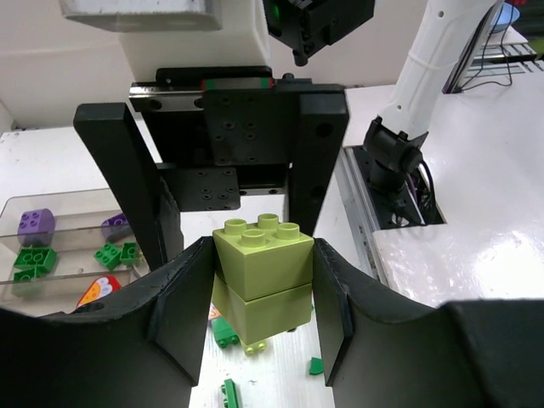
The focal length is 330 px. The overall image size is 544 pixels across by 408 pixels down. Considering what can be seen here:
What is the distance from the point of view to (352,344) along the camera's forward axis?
70mm

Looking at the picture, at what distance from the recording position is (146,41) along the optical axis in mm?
126

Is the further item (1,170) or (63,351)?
(1,170)

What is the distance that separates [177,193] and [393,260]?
0.42 metres

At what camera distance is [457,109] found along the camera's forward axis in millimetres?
746

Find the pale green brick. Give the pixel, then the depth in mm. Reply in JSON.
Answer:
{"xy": [262, 272], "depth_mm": 124}

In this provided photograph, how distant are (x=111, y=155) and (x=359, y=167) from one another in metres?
0.56

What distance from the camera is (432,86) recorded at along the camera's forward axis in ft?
1.41

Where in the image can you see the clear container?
[72, 204]

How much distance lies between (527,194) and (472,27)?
369mm

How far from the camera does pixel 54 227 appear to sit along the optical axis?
573 millimetres

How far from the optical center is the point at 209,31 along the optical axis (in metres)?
0.12

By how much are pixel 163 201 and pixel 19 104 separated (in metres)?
0.81

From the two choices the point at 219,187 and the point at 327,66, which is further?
the point at 327,66

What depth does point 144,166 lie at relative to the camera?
0.14 meters

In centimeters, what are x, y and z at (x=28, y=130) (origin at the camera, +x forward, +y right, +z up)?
(73.0, -54.6, 17.4)

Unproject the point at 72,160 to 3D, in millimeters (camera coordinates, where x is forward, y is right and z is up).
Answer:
(673, -412, 99)

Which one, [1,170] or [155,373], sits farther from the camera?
[1,170]

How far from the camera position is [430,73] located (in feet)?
1.37
